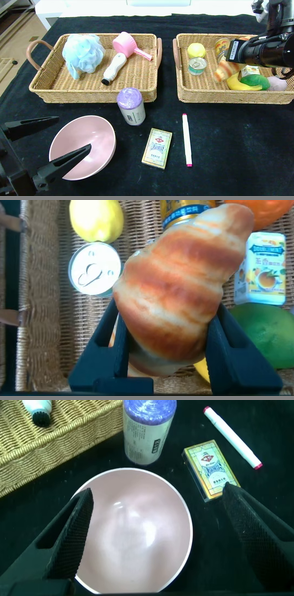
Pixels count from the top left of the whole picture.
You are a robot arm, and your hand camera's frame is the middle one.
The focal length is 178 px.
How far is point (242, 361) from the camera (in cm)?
7.3
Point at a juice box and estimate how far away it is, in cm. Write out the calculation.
Position in the image: (260, 269)
Edge pixels: (259, 303), (261, 232)
Size in pixels = √((261 − 259)² + (303 − 232)²) = 71 px
Physical size ≈ 8.0 cm
Distance from the camera = focal length × physical size / size in pixels = 178 × 8.0 / 71 = 20.1 cm
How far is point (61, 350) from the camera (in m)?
0.238
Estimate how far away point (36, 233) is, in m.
0.214
